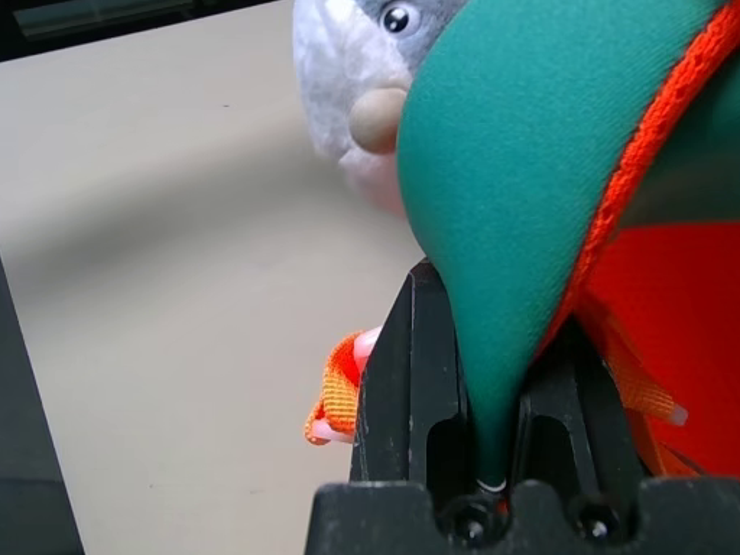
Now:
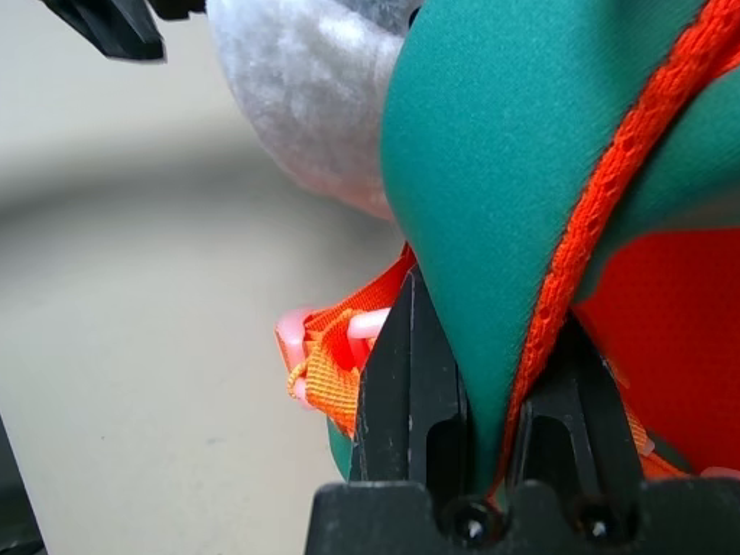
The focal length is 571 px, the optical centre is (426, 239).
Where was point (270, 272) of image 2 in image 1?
[301, 338]
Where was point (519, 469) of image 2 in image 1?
on the gripper
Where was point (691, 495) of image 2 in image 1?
on the gripper
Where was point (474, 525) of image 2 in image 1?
on the gripper
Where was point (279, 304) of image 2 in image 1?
[309, 369]
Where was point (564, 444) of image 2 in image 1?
on the gripper
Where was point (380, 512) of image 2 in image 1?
on the gripper
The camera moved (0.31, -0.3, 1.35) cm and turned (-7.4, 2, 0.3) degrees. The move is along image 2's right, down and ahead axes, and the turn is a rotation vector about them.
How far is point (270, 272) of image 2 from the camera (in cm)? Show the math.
Match in image 1: (301, 338)
Lens distortion: small
Corrected for the turn = (301, 338) rotated by (7.4, -2, -0.3) degrees = (282, 264)
Shift in x = 282 - 270 = 12 px
Pixels from centre = 282 - 426 = -144 px
Depth = (focal length × move right - pixels from centre × move ahead) / shift = (571 × 0.31 - (-144) × 1.35) / 12 = (177.01 - (-194.4)) / 12 = 371.41 / 12 = 31.0 cm
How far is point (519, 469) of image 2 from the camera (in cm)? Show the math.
Match in image 1: it moves with the camera, so can't triangulate
Depth ≈ 8.3 cm
